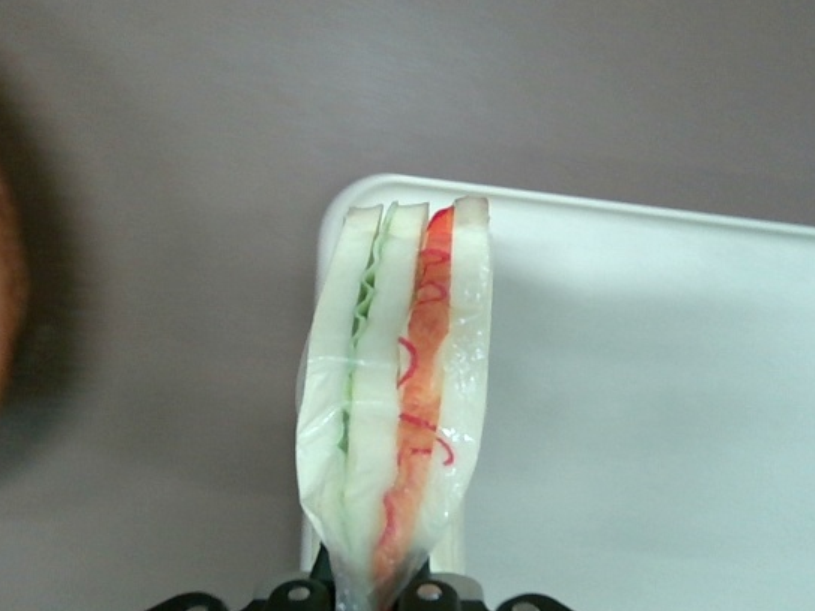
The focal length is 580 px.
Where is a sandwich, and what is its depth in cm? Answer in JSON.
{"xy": [396, 406], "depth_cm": 13.0}
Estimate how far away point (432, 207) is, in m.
0.28
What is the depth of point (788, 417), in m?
0.30
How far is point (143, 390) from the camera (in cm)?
31.5
